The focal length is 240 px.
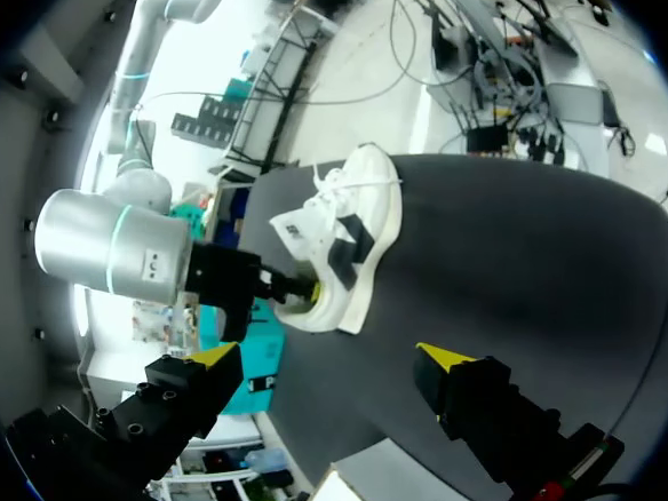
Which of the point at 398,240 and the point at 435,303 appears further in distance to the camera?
the point at 398,240

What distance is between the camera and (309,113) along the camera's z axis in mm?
2496

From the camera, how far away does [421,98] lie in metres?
1.223

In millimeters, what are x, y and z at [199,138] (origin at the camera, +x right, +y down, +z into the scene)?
(-1523, -1286, 2240)

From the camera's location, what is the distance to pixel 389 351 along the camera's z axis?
0.303 meters

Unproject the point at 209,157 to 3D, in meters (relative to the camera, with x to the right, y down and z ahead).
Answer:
(-1.563, -1.193, 2.616)

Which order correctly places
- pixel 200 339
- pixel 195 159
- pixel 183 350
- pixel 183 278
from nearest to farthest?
pixel 183 278 → pixel 200 339 → pixel 195 159 → pixel 183 350

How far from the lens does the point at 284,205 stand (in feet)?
2.185

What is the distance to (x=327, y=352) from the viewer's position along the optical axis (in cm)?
40.9

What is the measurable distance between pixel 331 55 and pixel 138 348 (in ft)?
16.372

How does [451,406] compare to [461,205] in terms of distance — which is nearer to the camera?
[451,406]

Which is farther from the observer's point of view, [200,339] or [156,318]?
[156,318]

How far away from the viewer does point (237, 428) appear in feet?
7.605

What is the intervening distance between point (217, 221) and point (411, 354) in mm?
2973

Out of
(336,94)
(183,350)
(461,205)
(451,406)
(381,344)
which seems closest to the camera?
(451,406)

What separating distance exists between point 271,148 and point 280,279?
322.8cm

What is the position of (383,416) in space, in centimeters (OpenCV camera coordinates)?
(7.3, 23.7, 28.1)

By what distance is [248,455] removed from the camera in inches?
67.63

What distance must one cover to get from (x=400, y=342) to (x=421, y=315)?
4.8 cm

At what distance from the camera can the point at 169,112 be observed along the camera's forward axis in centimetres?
211.4

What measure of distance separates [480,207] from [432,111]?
1257 millimetres

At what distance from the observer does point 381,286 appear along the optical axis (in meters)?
0.338

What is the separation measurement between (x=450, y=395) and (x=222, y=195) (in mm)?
3123
